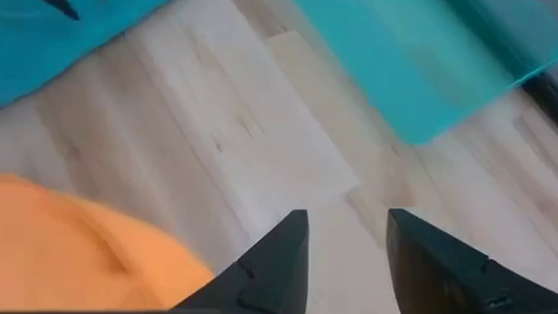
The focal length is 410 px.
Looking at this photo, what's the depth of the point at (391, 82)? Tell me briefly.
Its depth is about 12.4 inches.

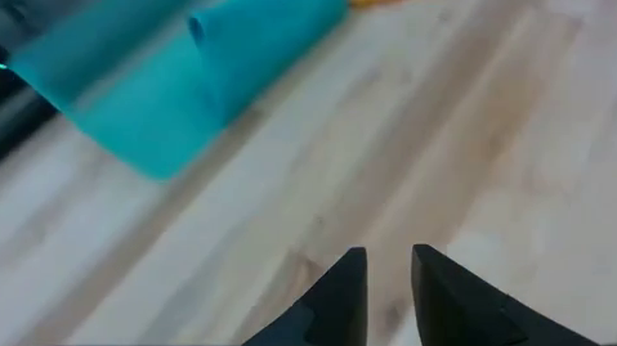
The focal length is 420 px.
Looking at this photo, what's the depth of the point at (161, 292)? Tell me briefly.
Its depth is about 10.4 inches.

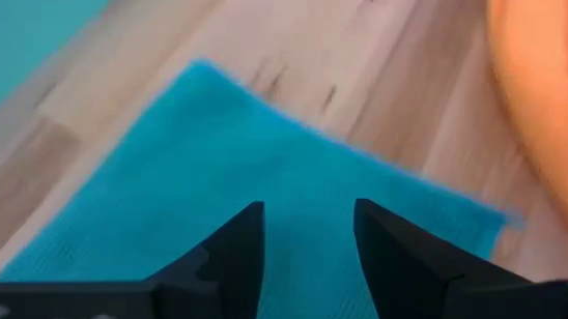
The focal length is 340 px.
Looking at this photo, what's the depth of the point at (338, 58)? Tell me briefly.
Its depth is about 6.6 inches.

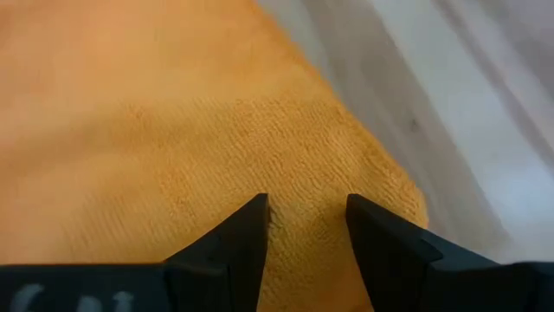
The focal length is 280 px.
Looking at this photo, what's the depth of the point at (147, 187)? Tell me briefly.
Its depth is about 4.8 inches.

